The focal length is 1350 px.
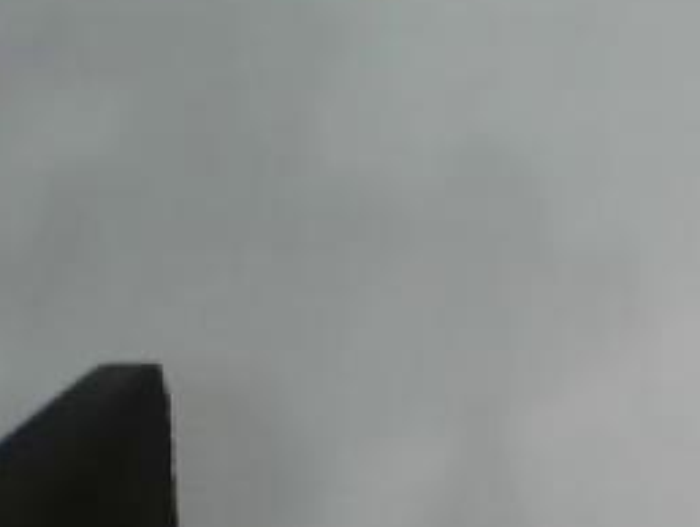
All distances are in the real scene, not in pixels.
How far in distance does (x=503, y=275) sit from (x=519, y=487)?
5.9cm

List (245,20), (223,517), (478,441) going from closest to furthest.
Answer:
(223,517) < (478,441) < (245,20)

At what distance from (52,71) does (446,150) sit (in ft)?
0.43

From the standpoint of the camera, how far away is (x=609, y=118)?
0.40 m

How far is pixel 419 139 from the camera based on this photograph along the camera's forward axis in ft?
1.33

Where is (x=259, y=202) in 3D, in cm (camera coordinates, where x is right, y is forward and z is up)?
(-2.6, 40.7, 1.8)

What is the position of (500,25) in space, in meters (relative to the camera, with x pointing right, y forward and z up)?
(0.046, 0.419, 0.074)

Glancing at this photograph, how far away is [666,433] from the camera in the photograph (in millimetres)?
353

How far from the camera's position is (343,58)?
424 millimetres

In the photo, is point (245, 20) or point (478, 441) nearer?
point (478, 441)

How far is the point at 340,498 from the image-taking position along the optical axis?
1.190ft

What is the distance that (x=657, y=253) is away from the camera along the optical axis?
375 millimetres

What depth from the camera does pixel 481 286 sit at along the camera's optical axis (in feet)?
1.25

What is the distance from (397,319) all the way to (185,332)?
59 mm

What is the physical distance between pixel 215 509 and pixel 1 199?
340 mm

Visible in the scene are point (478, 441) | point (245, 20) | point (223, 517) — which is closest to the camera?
point (223, 517)

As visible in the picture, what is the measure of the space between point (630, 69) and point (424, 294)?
0.310ft

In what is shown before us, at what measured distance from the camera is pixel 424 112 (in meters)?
0.41

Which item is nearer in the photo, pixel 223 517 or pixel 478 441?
pixel 223 517

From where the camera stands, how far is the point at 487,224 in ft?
1.28

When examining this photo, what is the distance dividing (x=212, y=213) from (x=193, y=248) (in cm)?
1.2

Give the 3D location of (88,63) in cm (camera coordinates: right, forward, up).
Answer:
(-8.2, 44.1, 6.4)
